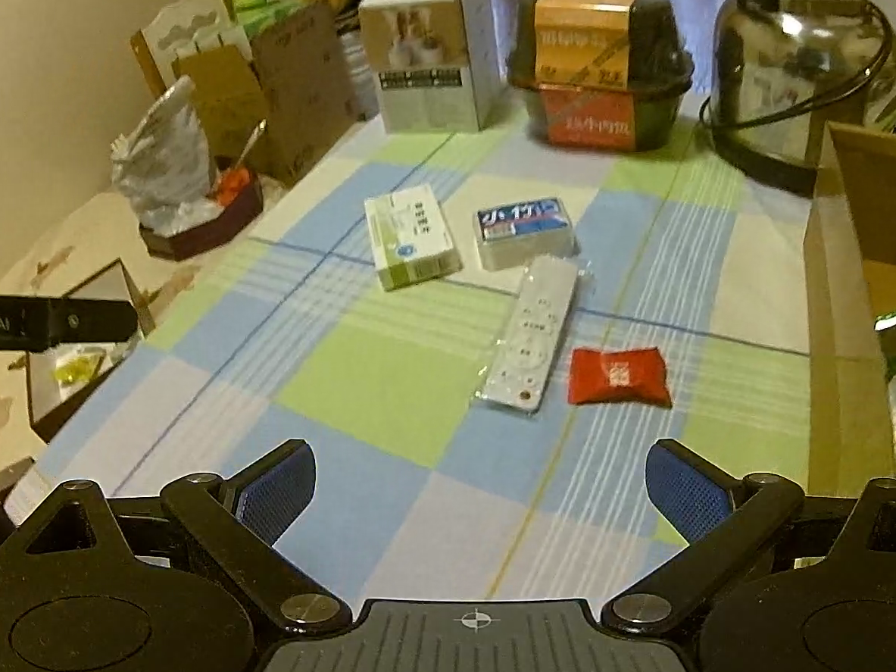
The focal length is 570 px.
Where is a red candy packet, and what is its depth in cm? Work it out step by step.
Location: (634, 374)
Edges: (569, 374), (666, 378)
Apparent span = sqrt((666 - 569)**2 + (378 - 374)**2) = 97 px
Actual span ~ 6.8 cm
Distance = focal length * actual span / apparent span = 570 * 6.8 / 97 = 40.0 cm
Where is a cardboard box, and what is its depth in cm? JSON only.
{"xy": [428, 32], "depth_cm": 60.9}
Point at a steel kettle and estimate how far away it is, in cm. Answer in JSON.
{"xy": [807, 53], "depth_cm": 43.3}
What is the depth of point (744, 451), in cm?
33.0
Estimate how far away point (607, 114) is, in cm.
57.5
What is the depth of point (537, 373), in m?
0.392
